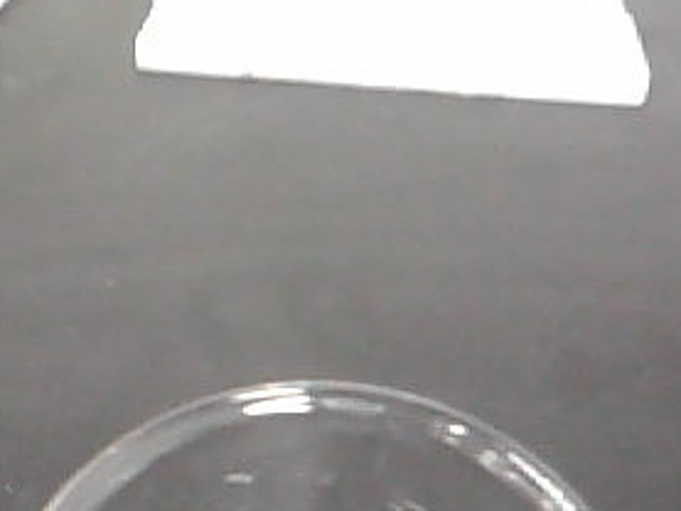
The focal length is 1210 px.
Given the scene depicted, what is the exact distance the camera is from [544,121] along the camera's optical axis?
0.514 metres

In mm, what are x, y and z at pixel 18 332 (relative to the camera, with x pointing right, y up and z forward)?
(-99, -24, 374)

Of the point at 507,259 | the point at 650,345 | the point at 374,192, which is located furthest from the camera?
the point at 374,192

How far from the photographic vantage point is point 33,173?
457mm

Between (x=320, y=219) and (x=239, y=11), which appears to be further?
(x=239, y=11)

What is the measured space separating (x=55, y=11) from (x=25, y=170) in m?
0.157

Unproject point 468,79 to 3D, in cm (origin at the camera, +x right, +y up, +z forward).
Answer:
(5.5, 7.6, 53.0)

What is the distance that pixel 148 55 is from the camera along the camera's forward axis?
0.535 metres

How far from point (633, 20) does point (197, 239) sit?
0.297m

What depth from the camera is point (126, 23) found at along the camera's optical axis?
580 mm

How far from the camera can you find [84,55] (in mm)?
546

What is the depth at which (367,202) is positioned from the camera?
451mm

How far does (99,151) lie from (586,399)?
0.217m

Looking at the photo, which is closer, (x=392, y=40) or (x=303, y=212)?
(x=303, y=212)

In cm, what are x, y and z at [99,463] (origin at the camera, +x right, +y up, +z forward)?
(-2.2, -1.9, 11.2)

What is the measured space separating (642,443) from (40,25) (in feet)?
1.174

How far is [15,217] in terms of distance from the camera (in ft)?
1.410

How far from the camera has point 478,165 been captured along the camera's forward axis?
479mm

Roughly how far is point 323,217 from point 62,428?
0.138m

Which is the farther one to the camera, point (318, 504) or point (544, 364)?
point (544, 364)

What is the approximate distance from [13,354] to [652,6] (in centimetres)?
40.5

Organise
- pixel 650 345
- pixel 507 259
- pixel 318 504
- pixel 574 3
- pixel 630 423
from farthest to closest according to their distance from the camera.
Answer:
pixel 574 3, pixel 507 259, pixel 650 345, pixel 630 423, pixel 318 504

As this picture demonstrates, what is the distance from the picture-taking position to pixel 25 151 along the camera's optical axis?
0.471 m
